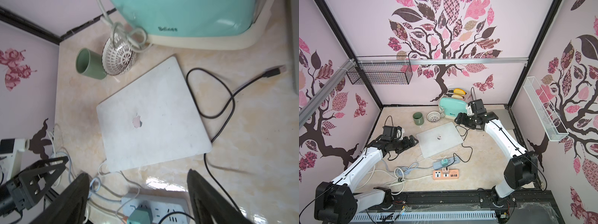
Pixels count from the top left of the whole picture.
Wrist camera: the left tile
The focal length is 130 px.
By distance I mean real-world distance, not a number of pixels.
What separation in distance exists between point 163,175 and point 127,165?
0.334 ft

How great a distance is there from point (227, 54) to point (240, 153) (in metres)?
0.18

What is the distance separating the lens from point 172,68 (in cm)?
30.9

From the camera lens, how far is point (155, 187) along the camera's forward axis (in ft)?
1.09

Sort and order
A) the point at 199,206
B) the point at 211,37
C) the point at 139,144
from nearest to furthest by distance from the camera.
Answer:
1. the point at 199,206
2. the point at 211,37
3. the point at 139,144

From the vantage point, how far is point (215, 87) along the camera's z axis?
0.908ft

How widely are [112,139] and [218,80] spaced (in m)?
0.32

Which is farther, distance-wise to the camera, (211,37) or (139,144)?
(139,144)

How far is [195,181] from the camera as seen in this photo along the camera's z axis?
0.09m

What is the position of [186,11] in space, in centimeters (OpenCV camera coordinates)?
(5.7, -14.6, 20.0)

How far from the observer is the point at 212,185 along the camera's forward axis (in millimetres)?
273

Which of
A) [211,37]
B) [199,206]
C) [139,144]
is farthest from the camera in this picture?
[139,144]

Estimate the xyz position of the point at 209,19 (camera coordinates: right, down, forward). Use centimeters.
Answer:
(9.0, -13.2, 19.9)

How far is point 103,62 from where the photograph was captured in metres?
0.36

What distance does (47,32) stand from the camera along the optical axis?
583 mm

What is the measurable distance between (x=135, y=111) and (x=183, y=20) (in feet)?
0.73

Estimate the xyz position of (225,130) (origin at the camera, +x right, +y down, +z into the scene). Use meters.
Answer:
(0.148, 0.034, 0.267)

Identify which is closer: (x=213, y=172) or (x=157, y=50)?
(x=213, y=172)

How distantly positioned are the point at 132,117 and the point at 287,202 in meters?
0.33

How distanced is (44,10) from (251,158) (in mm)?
792

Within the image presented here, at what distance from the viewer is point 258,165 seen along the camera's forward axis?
243mm

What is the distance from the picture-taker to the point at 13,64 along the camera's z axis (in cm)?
50.0
